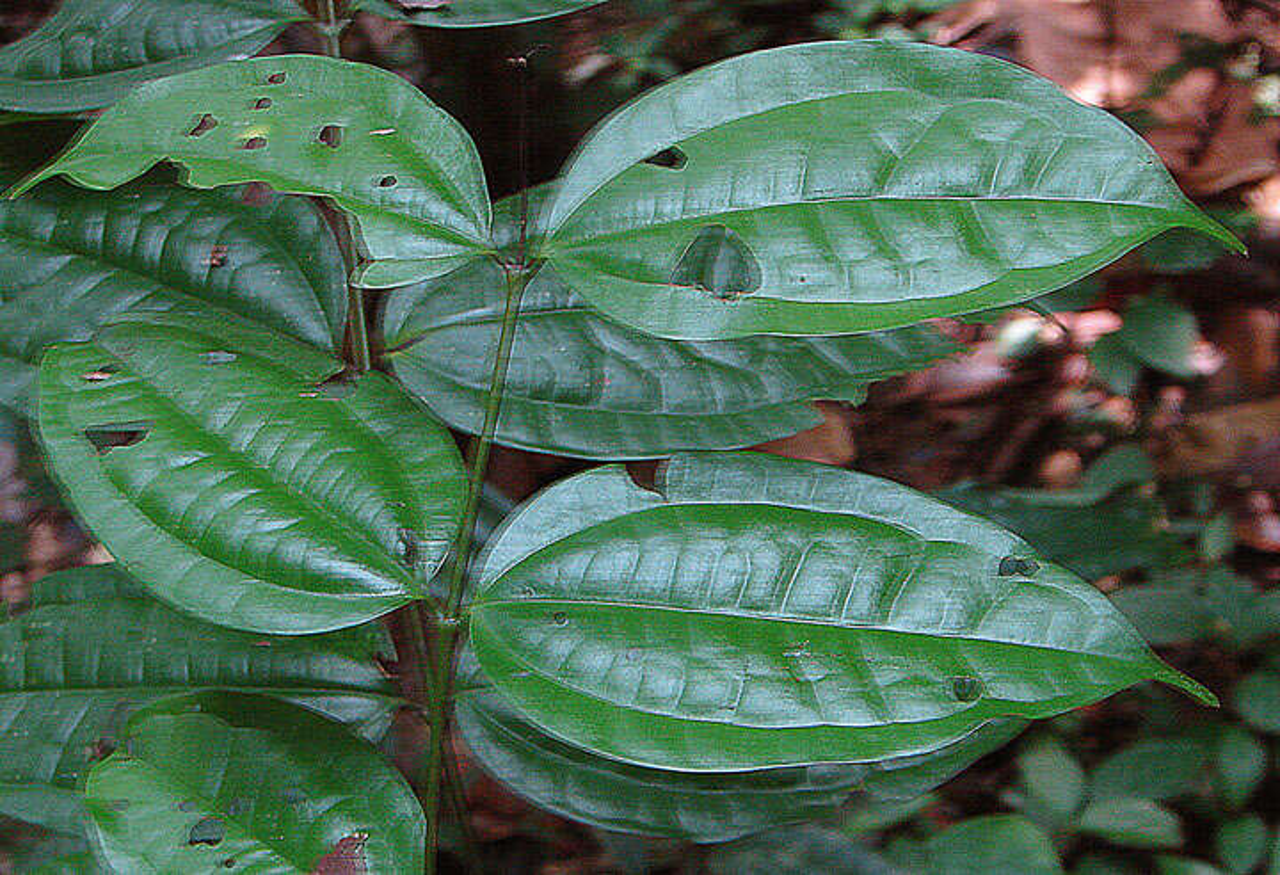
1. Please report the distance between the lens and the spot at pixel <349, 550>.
Its depth is about 35.9 cm.
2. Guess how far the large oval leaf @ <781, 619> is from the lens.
34.7 cm, roughly.
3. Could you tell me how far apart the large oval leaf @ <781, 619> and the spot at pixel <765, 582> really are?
My estimate is 1.0 cm.
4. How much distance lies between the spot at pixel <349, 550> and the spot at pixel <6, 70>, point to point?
Looks like 18.6 cm.
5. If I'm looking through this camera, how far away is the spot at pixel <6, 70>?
The spot at pixel <6, 70> sits about 44.6 cm away.
